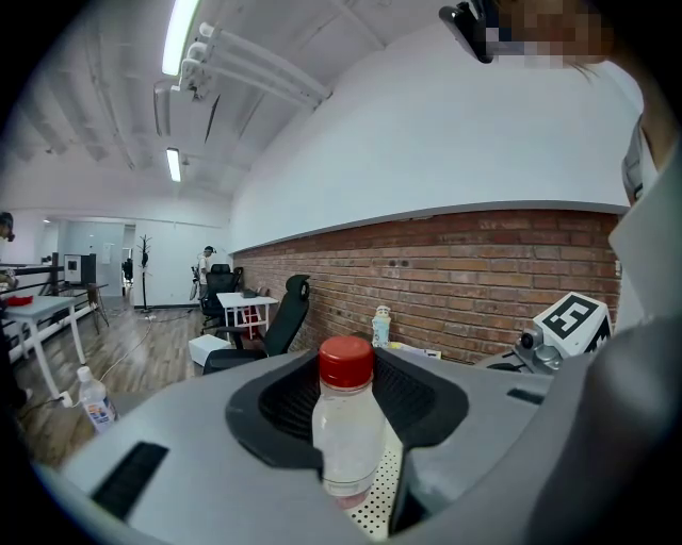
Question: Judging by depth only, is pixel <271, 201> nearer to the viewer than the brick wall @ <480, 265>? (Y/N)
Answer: N

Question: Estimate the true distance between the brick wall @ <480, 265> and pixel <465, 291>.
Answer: 13.0 centimetres

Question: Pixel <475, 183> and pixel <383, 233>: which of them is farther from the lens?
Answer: pixel <383, 233>

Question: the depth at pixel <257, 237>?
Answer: 200.3 centimetres

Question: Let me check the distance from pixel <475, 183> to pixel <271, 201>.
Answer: 191.1 centimetres

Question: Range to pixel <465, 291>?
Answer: 61.4 centimetres

